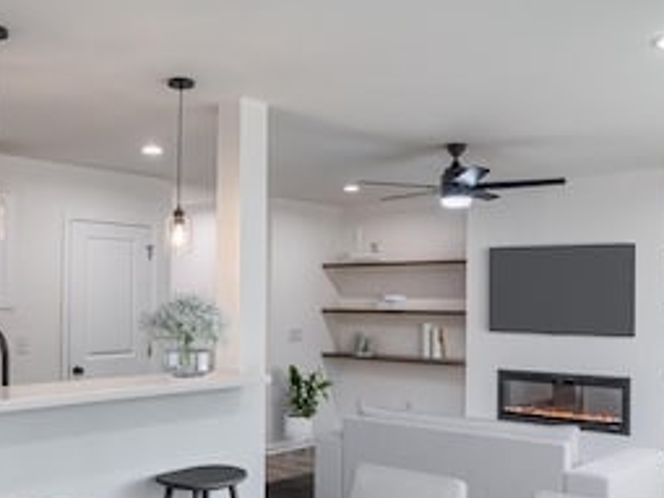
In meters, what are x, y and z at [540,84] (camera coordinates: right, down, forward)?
(0.99, -0.77, 3.97)

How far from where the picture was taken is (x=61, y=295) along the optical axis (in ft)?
19.7

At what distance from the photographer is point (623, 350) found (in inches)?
267

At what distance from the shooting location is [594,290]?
696 centimetres

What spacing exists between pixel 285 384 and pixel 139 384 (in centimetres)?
498

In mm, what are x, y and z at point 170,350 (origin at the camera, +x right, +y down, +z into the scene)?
(-764, 486, 3838)

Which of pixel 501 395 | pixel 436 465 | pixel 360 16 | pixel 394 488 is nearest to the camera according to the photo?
pixel 394 488

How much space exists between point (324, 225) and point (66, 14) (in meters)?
6.07

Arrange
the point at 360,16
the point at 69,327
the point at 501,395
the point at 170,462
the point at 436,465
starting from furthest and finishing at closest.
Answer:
1. the point at 501,395
2. the point at 69,327
3. the point at 436,465
4. the point at 170,462
5. the point at 360,16

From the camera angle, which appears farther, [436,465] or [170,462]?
[436,465]

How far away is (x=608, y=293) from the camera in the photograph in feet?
22.6

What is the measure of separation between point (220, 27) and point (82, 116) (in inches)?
68.7

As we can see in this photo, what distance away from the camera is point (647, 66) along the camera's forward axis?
3.65m

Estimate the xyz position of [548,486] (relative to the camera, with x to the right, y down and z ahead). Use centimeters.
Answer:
(118, 131, 445)

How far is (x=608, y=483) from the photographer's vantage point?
4.19 m

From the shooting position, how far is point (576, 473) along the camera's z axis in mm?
4316

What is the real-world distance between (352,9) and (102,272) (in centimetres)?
396

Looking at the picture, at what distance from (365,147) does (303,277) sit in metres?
3.33

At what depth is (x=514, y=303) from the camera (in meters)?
7.43

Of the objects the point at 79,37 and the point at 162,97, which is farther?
the point at 162,97

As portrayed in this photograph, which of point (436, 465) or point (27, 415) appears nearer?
point (27, 415)

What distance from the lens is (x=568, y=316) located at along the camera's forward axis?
707 cm

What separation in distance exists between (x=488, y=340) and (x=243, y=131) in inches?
164
